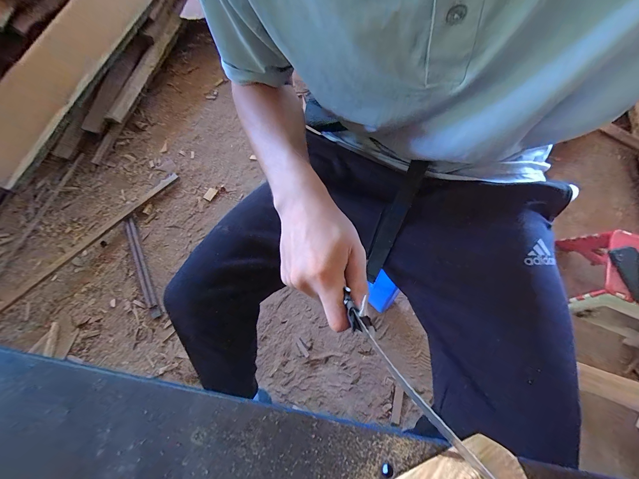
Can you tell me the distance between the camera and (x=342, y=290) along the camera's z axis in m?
0.22

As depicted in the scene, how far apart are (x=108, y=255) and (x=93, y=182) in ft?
1.08

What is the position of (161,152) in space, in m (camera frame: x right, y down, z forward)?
(-0.656, -0.364, 1.128)

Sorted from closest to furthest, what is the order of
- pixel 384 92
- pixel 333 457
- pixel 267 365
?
pixel 333 457 → pixel 384 92 → pixel 267 365

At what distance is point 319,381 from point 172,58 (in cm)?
142.2

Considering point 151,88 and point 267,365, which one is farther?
point 151,88

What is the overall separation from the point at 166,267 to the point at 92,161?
1.791ft

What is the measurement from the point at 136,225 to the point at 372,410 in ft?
3.38

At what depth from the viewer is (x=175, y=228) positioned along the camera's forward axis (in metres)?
1.01

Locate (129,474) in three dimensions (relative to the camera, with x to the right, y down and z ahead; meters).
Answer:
(-0.105, 0.130, 0.150)

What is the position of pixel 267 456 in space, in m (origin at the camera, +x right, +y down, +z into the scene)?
(-0.029, 0.122, 0.152)

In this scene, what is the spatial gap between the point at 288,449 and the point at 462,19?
29.4 cm

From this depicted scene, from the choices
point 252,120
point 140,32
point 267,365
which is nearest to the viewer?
point 252,120

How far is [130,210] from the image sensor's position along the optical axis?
1.03 meters

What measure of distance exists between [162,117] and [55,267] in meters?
0.71

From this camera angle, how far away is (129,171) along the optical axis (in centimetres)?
110.2

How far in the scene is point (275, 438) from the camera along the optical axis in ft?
0.51

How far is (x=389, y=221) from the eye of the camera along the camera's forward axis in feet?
1.30

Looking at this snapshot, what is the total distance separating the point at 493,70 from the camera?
213mm

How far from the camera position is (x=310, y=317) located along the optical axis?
2.953 ft

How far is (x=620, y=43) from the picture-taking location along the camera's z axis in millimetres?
172

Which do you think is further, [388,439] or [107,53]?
[107,53]
